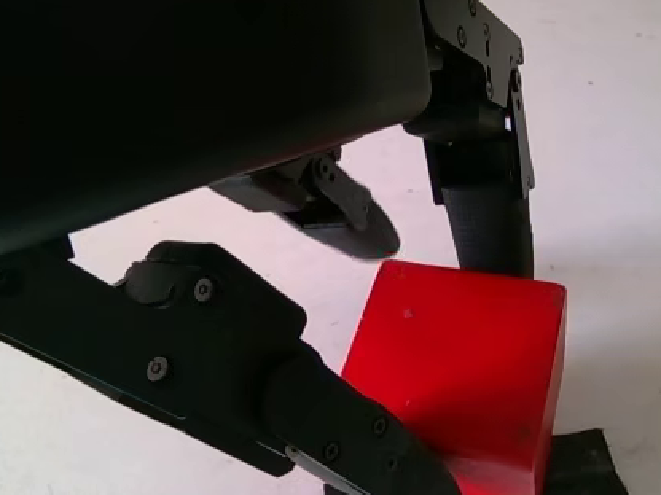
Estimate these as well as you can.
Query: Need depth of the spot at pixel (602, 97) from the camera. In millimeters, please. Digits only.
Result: 306
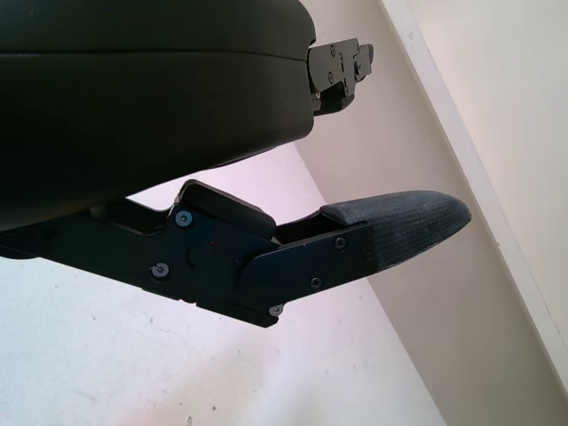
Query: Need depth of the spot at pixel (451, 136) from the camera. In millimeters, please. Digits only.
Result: 509
